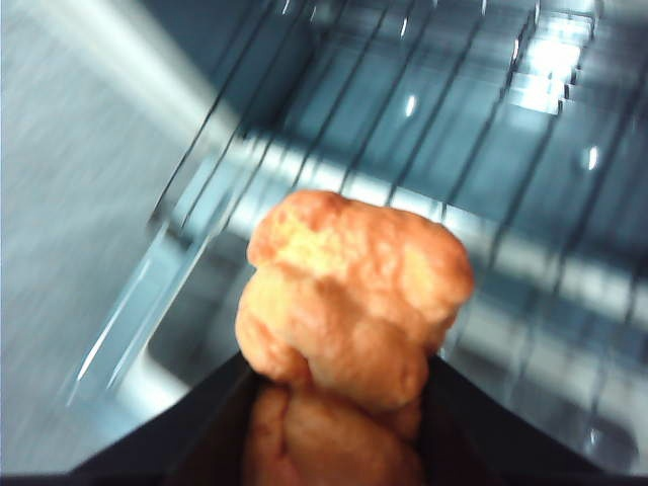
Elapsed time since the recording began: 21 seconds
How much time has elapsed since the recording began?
21 seconds
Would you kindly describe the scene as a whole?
A dark gripper at the bottom of the view holds a lumpy, orange-brown item that looks like fried food. Behind it are a wire rack with thin parallel bars and a shiny metal tray, both slightly blurred. A grey surface is visible on the left, and bright reflections appear on the metal.
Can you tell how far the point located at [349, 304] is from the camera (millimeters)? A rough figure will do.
94 mm.
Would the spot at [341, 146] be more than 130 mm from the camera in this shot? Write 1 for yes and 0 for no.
1
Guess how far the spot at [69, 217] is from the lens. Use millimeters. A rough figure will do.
359 mm.
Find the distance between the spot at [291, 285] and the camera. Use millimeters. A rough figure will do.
95 mm.
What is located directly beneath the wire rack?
A shiny metal tray is beneath the wire rack.
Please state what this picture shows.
The picture shows a lumpy, golden-orange object resembling fried food held in a dark gripper above a wire rack and a metal tray.
